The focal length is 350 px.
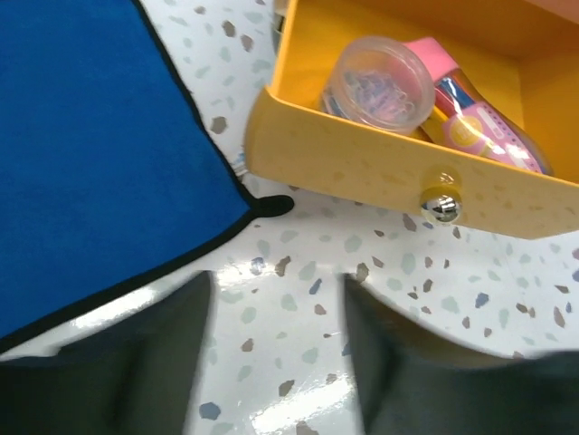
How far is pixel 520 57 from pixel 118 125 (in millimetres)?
346

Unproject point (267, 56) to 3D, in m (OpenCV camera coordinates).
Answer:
(-0.029, -0.168, 0.361)

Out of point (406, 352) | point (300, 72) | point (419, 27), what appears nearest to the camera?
point (406, 352)

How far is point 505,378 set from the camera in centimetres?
3.9

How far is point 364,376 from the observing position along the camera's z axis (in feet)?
0.316

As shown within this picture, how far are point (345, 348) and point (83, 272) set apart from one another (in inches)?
8.50

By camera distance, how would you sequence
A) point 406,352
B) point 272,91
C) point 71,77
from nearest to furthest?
point 406,352, point 272,91, point 71,77

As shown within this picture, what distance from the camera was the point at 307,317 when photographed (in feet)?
0.979

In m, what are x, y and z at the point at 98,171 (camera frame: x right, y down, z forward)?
(-0.160, -0.039, 0.284)

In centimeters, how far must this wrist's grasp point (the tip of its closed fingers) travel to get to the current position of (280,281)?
15.6

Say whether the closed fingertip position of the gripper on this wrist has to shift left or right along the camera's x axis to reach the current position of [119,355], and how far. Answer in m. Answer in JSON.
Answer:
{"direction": "left", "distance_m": 0.026}

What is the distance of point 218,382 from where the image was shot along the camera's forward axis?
268 mm

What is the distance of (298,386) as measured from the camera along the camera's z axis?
0.924ft

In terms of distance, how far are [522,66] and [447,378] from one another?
34.0 centimetres

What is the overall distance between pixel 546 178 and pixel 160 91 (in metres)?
0.301

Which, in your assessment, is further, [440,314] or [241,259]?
[440,314]

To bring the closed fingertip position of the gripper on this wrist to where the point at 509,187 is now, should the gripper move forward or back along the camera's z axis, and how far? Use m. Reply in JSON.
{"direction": "forward", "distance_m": 0.037}

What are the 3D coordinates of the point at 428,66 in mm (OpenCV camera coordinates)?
(84, -97, 221)

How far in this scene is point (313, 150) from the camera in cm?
17.9

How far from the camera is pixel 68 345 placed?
7.4 cm

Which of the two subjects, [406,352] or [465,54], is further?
[465,54]

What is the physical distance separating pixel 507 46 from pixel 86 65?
1.174 ft

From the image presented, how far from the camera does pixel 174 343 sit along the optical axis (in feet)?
0.312

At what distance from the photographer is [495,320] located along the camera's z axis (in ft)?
1.126

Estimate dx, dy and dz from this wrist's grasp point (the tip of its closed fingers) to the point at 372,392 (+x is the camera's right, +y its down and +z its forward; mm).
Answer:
(27, 18, -61)

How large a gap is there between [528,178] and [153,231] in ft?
0.843

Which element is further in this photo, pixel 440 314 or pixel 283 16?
pixel 440 314
